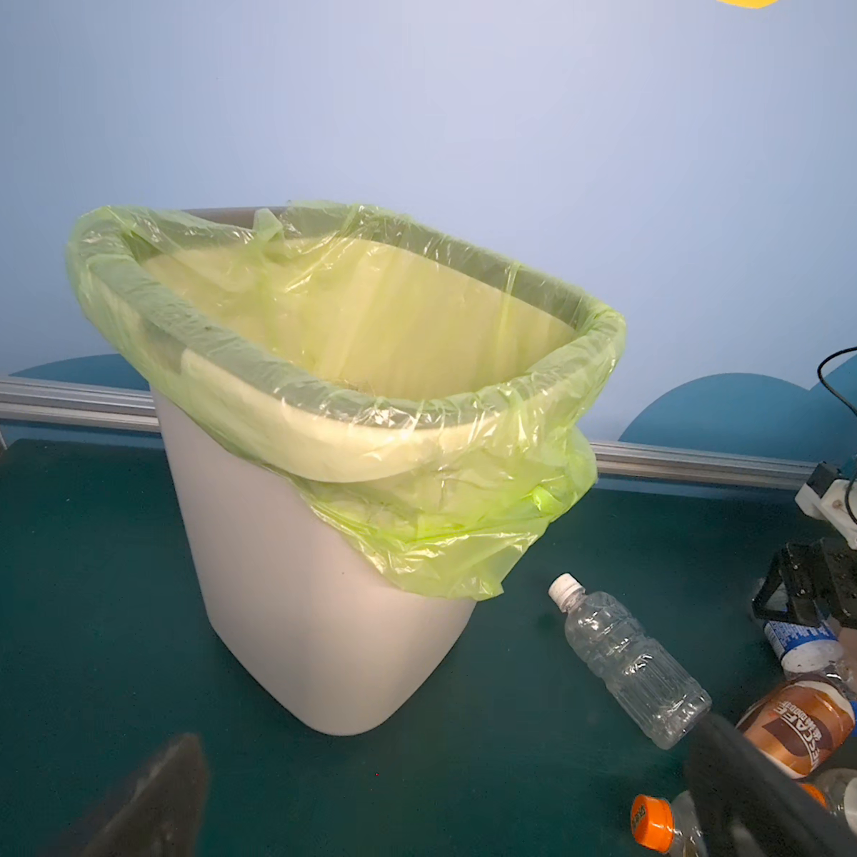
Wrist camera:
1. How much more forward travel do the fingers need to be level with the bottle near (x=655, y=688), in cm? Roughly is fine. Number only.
22
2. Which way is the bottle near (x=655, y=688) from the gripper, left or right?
right
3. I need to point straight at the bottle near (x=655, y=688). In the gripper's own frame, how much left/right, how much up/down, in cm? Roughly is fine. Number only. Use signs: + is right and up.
(18, -25)
